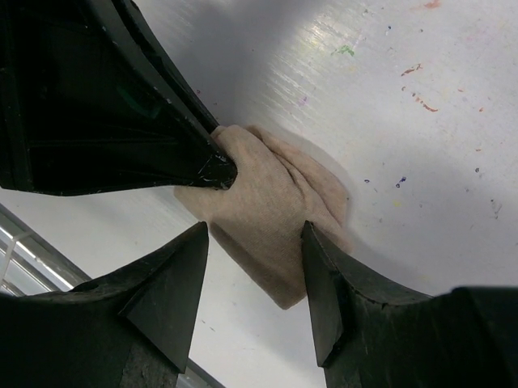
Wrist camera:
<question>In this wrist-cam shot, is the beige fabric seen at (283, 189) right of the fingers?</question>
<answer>Yes.</answer>
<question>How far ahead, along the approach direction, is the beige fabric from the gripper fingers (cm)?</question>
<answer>About 1.1 cm.</answer>
